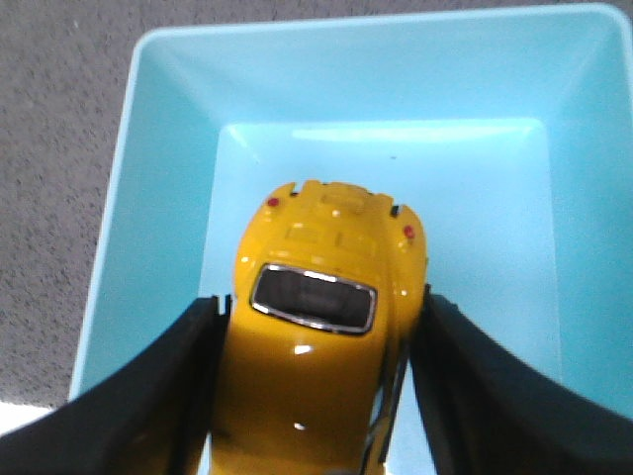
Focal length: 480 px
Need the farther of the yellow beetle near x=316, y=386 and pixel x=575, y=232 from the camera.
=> That would be pixel x=575, y=232.
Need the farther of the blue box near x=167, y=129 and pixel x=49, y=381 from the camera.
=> That would be pixel x=49, y=381.
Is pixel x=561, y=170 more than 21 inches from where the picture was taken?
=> no
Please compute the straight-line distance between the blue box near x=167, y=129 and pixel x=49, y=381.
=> Somewhere around 19.1 centimeters.
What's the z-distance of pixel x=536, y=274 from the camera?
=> Pixel x=536, y=274 sits about 29.1 centimeters away.
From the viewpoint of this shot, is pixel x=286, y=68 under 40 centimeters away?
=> yes
